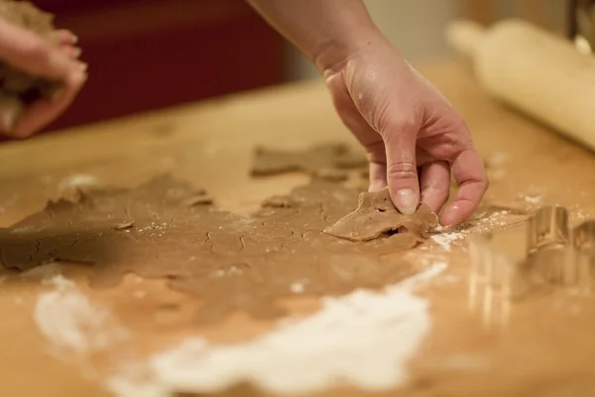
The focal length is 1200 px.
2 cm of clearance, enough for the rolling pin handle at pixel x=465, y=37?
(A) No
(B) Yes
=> (A)
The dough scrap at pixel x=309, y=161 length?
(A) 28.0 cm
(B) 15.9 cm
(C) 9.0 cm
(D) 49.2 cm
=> (C)
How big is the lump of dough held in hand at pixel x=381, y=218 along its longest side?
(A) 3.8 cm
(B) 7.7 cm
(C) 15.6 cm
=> (B)
